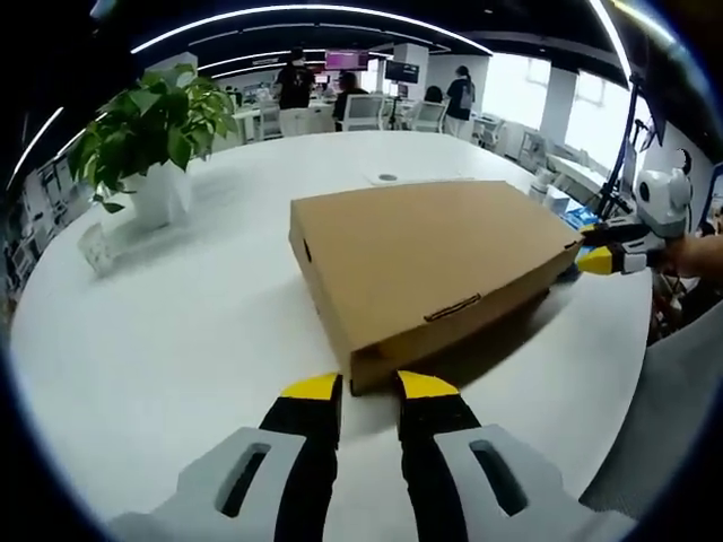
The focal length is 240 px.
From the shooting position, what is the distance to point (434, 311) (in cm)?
12.0

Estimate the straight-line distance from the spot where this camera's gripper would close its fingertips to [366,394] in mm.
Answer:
67

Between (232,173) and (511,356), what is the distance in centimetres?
68.8

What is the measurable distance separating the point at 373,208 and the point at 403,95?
13.294 feet

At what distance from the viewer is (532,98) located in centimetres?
313.4

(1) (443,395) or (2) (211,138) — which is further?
(2) (211,138)

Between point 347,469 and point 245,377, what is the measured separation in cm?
11.2

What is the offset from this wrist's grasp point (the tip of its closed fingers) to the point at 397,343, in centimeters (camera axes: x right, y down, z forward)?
(1.6, -1.3, -1.0)

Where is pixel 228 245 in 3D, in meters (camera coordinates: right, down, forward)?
(-0.202, -0.032, 0.296)

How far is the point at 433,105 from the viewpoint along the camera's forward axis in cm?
267.4

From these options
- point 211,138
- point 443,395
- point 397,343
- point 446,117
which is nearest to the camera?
point 443,395

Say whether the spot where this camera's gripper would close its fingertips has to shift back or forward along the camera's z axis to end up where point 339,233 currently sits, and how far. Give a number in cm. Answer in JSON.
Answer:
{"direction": "forward", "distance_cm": 3.8}

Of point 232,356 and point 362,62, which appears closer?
point 232,356

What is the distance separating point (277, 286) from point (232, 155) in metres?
0.700

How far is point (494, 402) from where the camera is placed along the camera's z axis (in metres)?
0.162

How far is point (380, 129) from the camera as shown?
2.474m

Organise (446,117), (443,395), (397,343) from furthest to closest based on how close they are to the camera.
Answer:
(446,117)
(397,343)
(443,395)

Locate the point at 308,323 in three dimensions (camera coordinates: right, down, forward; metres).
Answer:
(-0.058, 0.052, 0.217)

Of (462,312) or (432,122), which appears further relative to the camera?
(432,122)

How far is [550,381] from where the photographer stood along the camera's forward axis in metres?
0.170

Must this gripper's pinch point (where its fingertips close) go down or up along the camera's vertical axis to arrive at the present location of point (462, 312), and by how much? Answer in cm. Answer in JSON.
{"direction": "up", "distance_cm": 2.6}

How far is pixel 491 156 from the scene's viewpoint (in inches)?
32.73

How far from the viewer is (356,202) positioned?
192mm

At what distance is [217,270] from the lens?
10.19 inches

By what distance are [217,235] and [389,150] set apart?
0.563m

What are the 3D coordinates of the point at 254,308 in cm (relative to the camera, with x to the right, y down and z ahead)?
(-11.9, 4.2, 22.3)

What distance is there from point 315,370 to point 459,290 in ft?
0.432
